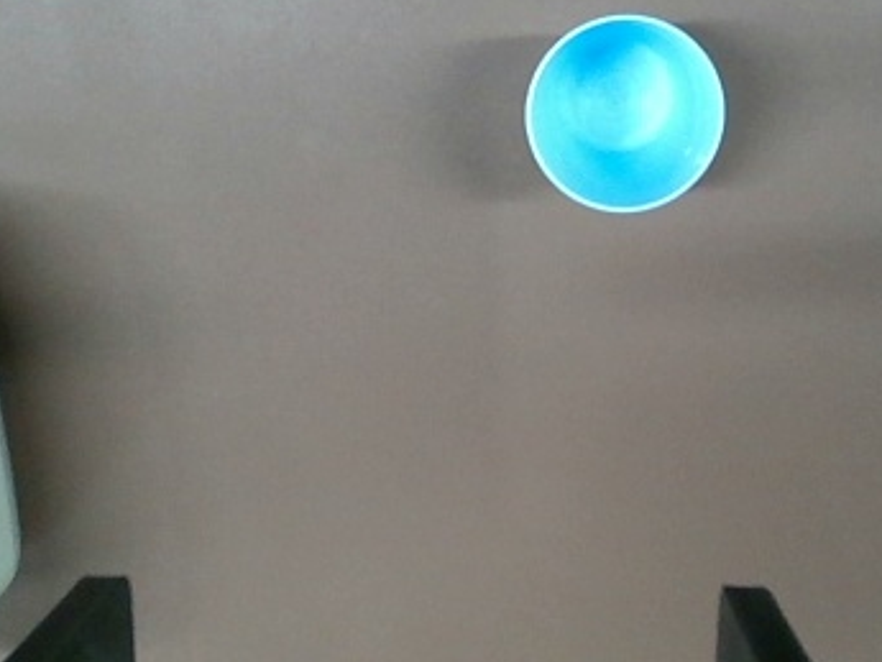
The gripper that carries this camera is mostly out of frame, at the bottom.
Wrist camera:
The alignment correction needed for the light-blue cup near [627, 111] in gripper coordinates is 74 millimeters to the right and 107 millimeters up.
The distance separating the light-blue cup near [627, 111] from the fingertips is 338 millimeters.
